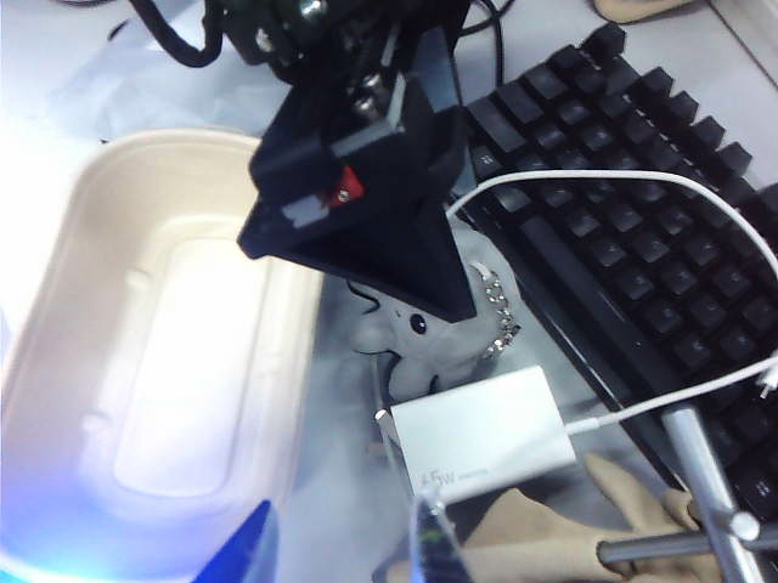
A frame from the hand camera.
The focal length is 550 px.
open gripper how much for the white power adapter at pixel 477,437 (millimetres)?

Just about 41 mm.

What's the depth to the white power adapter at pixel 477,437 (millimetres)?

Depth: 224 mm.

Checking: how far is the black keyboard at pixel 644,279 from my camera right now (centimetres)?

Its depth is about 25.9 cm.

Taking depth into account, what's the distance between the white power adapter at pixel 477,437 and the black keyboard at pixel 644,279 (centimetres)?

Roughly 11.1 cm.

